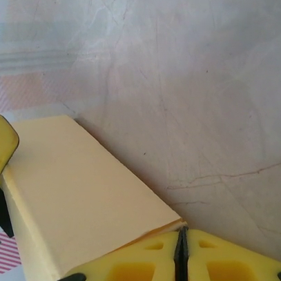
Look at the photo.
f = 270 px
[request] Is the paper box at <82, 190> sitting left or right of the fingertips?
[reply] Left
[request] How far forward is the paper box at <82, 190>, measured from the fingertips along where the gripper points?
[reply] 20 mm
